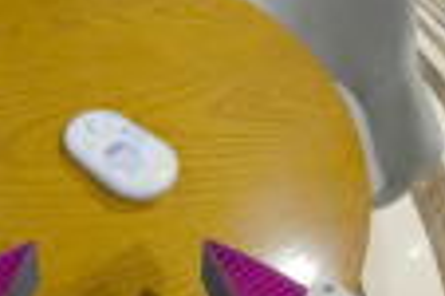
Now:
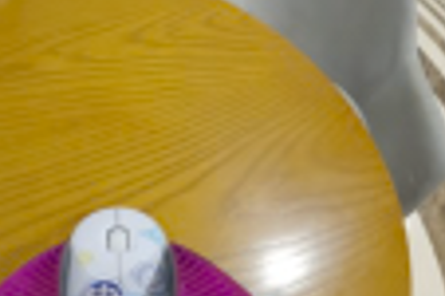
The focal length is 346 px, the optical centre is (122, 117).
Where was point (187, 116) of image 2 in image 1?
[193, 59]
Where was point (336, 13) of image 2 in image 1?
[343, 20]
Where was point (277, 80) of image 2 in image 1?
[265, 46]
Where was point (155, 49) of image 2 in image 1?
[175, 19]
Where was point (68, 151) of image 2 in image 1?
[110, 71]
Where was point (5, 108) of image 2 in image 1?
[66, 46]
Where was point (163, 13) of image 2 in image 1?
out of view
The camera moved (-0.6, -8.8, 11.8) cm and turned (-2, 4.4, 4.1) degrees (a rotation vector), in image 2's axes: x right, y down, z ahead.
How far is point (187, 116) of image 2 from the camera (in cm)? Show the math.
In image 1: (193, 59)
Lens distortion: small
Corrected for the turn = (193, 59) rotated by (2, -4.4, -4.1) degrees = (161, 43)
Disparity in y = 43 - 116 = -73 px
Pixels from centre = 43 - 117 = -74 px
Depth = (focal length * move down - pixels from centre * move ahead) / disparity = (346 * (-8.8) - (-74) * 11.8) / (-73) = (-3044.8 - (-873.2)) / (-73) = -2171.6 / (-73) = 29.7 cm
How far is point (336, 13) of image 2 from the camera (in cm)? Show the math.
In image 1: (343, 20)
Lens distortion: too large to triangulate
Depth ≈ 80.6 cm
